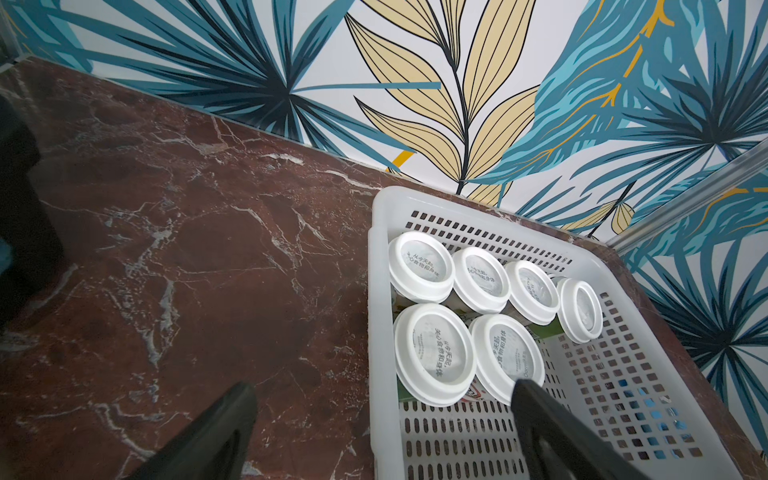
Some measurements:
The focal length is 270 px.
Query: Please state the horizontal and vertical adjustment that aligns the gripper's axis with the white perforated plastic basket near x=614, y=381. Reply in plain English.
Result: Move the gripper 10.8 inches to the right and 7.7 inches down.
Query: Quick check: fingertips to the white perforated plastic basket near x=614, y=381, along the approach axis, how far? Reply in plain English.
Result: Around 5.9 inches to go.
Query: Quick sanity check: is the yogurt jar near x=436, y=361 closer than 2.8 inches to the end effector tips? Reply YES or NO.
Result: NO
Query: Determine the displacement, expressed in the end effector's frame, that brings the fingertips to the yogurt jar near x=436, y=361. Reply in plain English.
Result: Using the gripper's own axes, the move from the fingertips to the yogurt jar near x=436, y=361 is 1.6 inches to the right, 3.4 inches down and 3.4 inches forward.
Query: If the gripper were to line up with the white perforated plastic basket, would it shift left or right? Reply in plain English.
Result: The white perforated plastic basket? right.
